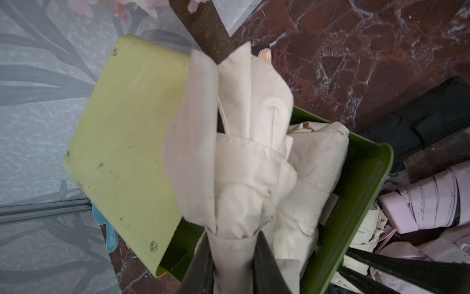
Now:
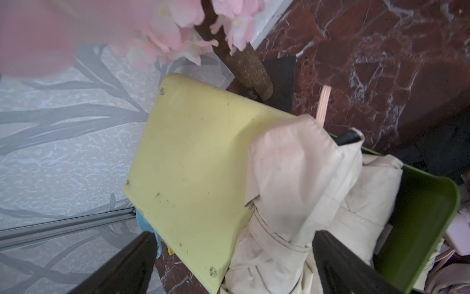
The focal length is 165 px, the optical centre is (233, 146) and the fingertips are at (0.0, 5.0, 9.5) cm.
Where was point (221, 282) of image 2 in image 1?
[162, 258]
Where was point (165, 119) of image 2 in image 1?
[116, 82]
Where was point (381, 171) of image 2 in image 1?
[328, 137]
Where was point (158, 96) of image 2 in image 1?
[110, 57]
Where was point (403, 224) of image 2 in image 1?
[347, 194]
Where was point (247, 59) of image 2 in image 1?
[216, 33]
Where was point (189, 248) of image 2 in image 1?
[130, 222]
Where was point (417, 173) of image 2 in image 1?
[362, 141]
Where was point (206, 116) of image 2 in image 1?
[160, 78]
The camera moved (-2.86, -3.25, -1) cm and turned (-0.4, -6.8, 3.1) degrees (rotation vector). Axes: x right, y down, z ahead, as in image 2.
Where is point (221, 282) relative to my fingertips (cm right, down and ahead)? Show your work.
In image 1: (162, 258)
Lens distortion: small
With the camera's turn undone = (162, 258) rotated by (0.4, 6.8, -3.1) degrees = (190, 255)
Disparity in x = 190 - 221 = -31 px
Pixels from centre = 190 - 233 = -43 px
Depth = (focal length · move right - pixels from centre · move ahead) / disparity = (165 · (-2.86) - (-43) · (-1)) / (-31) = (-471.9 - 43) / (-31) = -514.9 / (-31) = 16.6 cm
Right of the camera ≈ -1.3 cm
Down from the camera ≈ 12.9 cm
From the fingertips = (right, down, depth) - fingertips = (-1.3, 12.9, 16.6) - (0.0, 5.0, 9.5) = (-1.3, 7.9, 7.1) cm
Between the fingers? no
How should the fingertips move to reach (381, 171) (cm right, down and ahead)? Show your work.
In image 1: (328, 137)
Lens distortion: small
With the camera's turn undone = (328, 137) rotated by (0.4, 6.8, -3.1) degrees = (355, 129)
Disparity in y = 129 - 171 = -42 px
Pixels from centre = 129 - 146 = -17 px
Depth = (focal length · move down - pixels from centre · move ahead) / disparity = (165 · (-3.25) - (-17) · (-1)) / (-42) = (-536.25 - 17) / (-42) = -553.25 / (-42) = 13.2 cm
Right of the camera = (x - centre x) · depth / focal length = (381 - 233) · 13.2 / 165 = 11.8 cm
Down from the camera = (y - centre y) · depth / focal length = (171 - 146) · 13.2 / 165 = 2.0 cm
From the fingertips = (right, down, depth) - fingertips = (11.8, 2.0, 13.2) - (0.0, 5.0, 9.5) = (11.8, -3.0, 3.7) cm
Between the fingers? no
